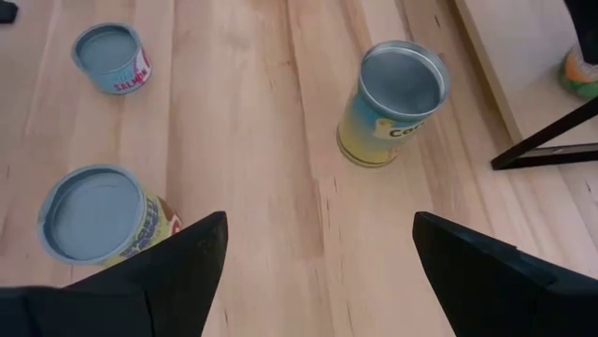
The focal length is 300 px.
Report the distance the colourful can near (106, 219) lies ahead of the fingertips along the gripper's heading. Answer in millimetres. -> 74 mm in the pointing direction.
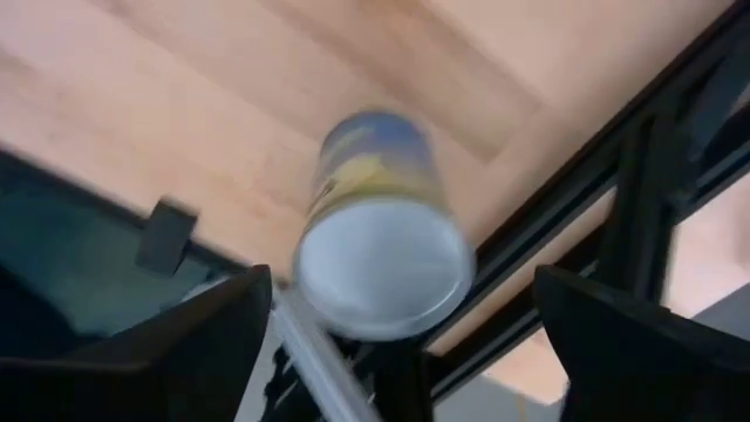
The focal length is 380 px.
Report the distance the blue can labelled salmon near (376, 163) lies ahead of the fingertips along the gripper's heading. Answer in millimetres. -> 45 mm in the pointing direction.
